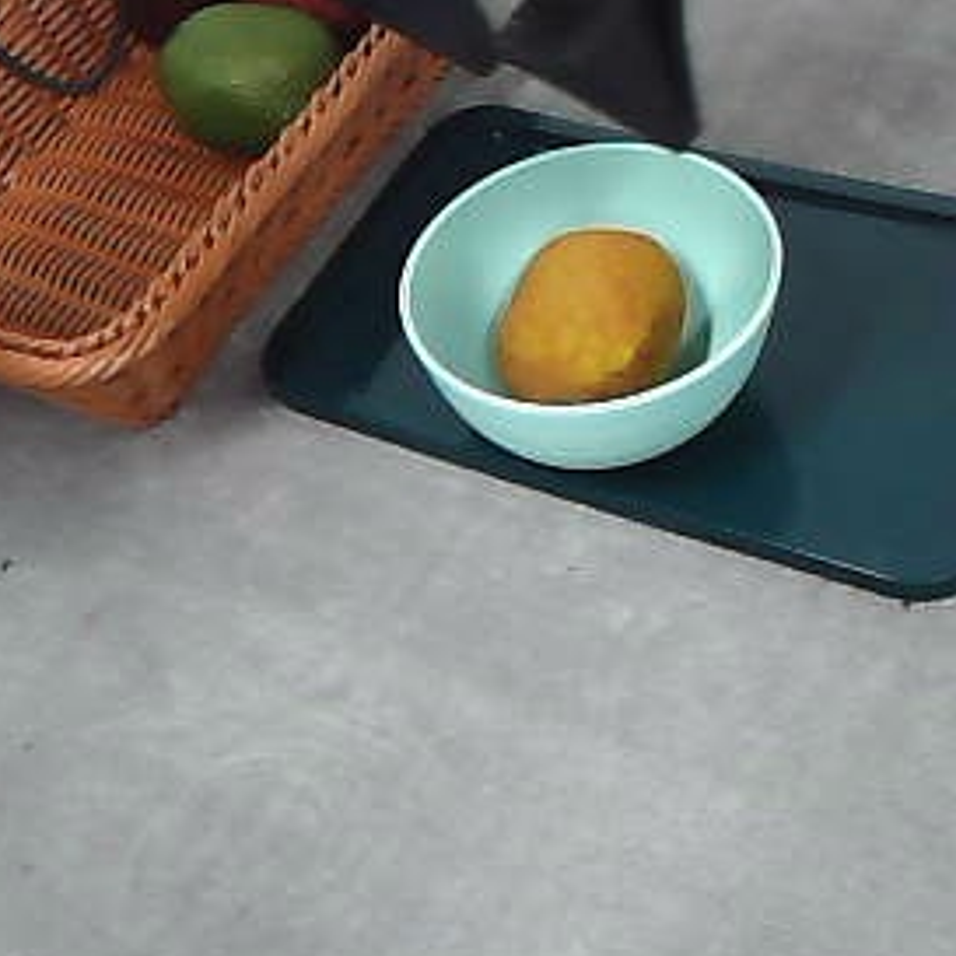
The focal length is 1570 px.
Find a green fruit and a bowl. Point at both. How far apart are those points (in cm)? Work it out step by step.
Green fruit: at (239, 68), depth ≈ 59.0 cm
Bowl: at (684, 201), depth ≈ 51.8 cm
Difference in the image plane ≈ 17.1 cm
Depth difference = 59.0 - 51.8 = 7.2 cm
Straight-line distance = √(difference in the image plane² + depth difference²) = √(17.1² + 7.2²) = 18.6 cm
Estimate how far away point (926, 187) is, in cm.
57.0
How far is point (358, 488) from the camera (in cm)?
53.7
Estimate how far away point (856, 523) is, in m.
0.487
